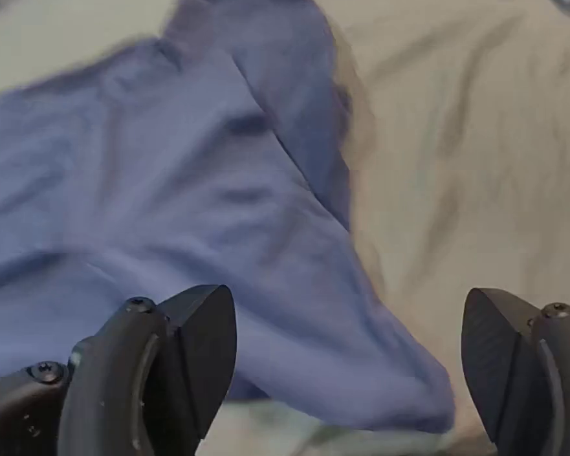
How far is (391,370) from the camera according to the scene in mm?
176

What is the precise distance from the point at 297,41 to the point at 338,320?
0.248 m

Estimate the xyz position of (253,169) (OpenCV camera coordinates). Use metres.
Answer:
(-0.022, -0.039, 0.250)

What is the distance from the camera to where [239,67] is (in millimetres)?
310

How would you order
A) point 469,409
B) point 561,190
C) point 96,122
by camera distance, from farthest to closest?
point 96,122, point 561,190, point 469,409

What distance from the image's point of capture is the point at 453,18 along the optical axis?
0.286 m

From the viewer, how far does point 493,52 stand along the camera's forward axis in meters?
0.254

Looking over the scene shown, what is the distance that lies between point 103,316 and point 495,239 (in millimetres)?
258

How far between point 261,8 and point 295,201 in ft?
0.838

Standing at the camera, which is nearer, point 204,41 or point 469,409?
point 469,409

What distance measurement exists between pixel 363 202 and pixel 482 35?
0.204 meters

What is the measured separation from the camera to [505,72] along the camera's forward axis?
24.1cm

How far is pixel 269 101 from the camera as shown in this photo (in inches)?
11.12

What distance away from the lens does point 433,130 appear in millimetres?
237

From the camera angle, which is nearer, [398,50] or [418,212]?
[418,212]

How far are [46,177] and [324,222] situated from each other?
0.285 meters

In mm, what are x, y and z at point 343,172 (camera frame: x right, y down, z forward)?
(39, -37, 241)

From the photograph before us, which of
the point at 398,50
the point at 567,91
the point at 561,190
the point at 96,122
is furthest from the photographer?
the point at 96,122

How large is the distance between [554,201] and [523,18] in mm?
214

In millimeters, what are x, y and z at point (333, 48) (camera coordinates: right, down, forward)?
(40, -156, 293)

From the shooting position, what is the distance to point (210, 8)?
14.89 inches

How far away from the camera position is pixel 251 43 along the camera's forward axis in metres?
0.326

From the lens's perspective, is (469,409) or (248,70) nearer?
(469,409)
